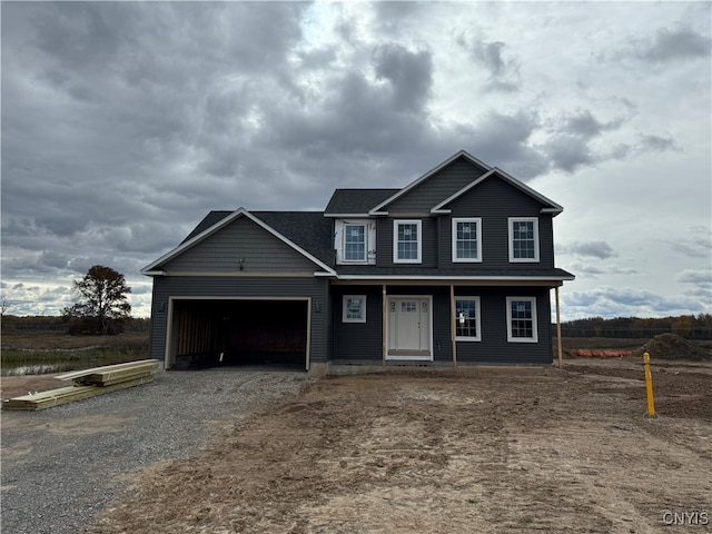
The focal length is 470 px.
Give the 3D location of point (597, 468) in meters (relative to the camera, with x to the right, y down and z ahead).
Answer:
(3.06, 2.55, 5.92)

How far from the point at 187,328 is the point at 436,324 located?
8811 mm

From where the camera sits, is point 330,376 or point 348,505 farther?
point 330,376

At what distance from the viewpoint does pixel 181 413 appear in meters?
9.38

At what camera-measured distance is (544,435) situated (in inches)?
298

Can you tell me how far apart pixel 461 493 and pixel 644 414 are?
6140 mm

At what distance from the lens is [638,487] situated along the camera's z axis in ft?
17.3

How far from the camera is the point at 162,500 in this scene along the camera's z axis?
503 centimetres

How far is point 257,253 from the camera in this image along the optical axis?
49.6 feet

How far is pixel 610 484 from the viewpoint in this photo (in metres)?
5.36

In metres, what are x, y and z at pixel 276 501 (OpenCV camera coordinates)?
(-0.85, 2.49, 4.98)

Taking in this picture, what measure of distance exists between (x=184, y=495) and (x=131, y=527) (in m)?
0.79

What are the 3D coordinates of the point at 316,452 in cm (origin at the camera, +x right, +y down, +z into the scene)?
(-57, 268, 677)

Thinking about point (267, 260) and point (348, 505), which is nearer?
point (348, 505)

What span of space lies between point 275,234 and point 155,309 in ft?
14.9

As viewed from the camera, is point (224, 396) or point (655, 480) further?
point (224, 396)

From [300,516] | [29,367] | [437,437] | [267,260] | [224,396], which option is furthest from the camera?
[29,367]

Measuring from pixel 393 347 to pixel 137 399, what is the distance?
8837 mm

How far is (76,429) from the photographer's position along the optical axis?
8.14 m

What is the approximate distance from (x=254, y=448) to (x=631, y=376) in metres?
13.9

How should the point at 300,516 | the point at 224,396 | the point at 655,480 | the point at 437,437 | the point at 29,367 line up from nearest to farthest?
the point at 300,516, the point at 655,480, the point at 437,437, the point at 224,396, the point at 29,367

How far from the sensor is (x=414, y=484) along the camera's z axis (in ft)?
17.8

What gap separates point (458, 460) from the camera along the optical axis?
20.8 feet
